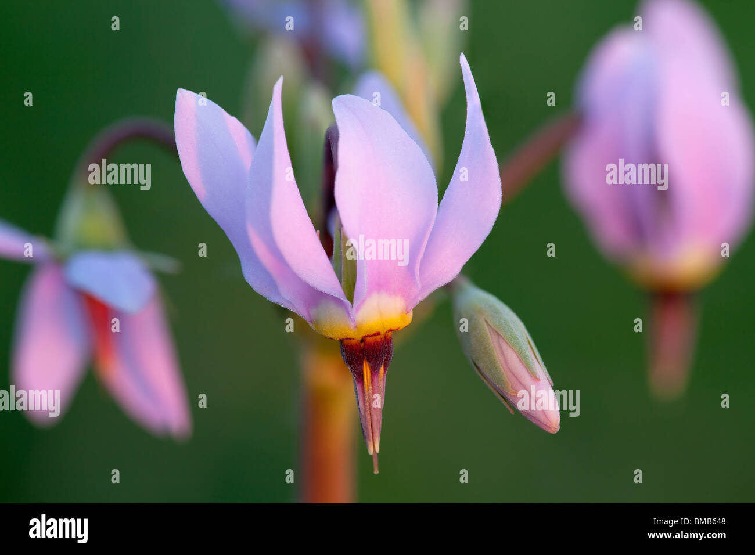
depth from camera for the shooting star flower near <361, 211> Approx. 94 mm.
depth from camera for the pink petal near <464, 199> Approx. 95 mm.
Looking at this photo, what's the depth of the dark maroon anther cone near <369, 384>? Approx. 100 mm.
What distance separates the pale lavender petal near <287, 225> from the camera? Approx. 93 mm.
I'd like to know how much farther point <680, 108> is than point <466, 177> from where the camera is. Approx. 34 mm.
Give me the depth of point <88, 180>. Approx. 125 mm.
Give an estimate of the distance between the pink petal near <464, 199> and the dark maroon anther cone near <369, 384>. Approx. 15 mm.
